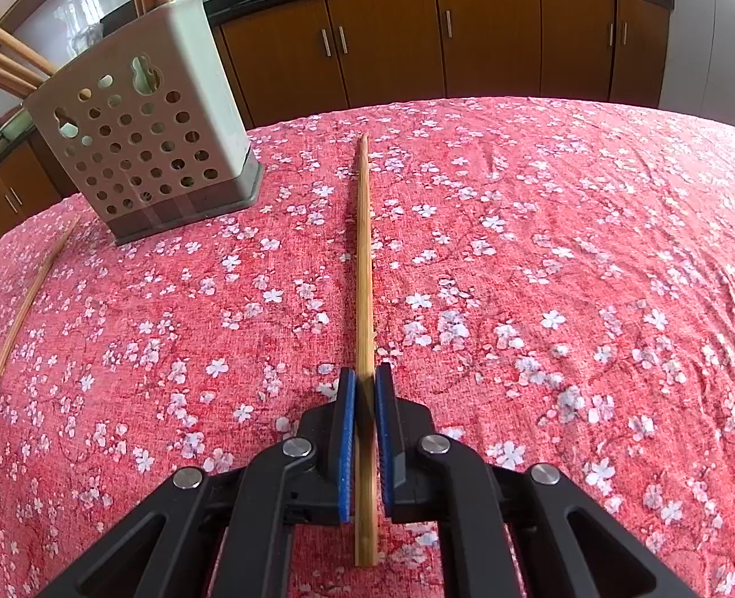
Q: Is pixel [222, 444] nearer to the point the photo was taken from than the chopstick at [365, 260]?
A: yes
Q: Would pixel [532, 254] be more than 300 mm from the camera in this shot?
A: no
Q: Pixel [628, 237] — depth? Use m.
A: ~0.156 m
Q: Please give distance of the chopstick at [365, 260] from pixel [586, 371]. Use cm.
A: ~10.9 cm
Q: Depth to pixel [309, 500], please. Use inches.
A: ~2.6 in
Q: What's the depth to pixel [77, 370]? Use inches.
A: ~6.2 in
